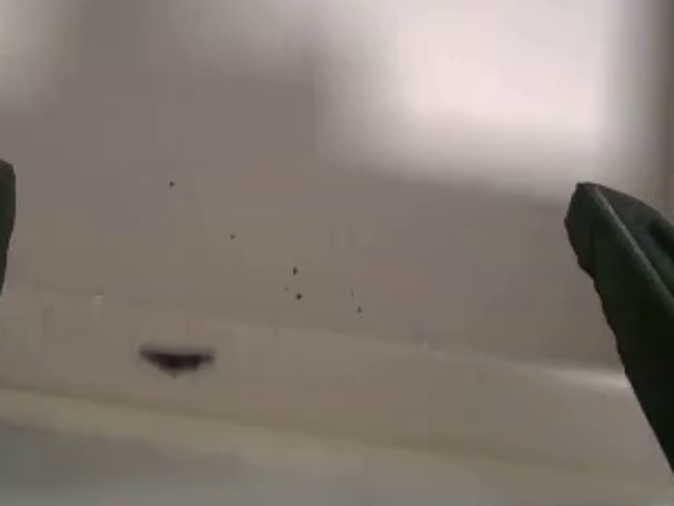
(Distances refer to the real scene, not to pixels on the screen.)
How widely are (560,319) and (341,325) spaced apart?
0.080 metres

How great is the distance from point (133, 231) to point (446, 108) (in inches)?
4.88

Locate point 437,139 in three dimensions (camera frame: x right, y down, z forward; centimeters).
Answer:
(3.7, -4.2, 27.5)

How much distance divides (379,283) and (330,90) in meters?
0.073

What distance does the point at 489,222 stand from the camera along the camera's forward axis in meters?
0.279

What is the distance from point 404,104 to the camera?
273 mm

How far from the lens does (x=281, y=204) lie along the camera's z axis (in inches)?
10.54

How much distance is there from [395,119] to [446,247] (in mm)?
51

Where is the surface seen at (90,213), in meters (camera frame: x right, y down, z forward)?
(-0.089, -0.014, 0.256)

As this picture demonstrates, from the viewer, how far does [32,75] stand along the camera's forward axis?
0.253 metres

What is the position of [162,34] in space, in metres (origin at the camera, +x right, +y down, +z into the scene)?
(-0.064, -0.080, 0.259)

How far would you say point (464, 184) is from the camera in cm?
27.7

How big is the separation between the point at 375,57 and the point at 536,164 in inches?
2.82

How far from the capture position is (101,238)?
0.257 m

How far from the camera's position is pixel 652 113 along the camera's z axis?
0.931 ft

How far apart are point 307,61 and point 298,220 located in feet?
0.193

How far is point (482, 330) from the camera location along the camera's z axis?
0.278m

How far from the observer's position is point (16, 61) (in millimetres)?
252
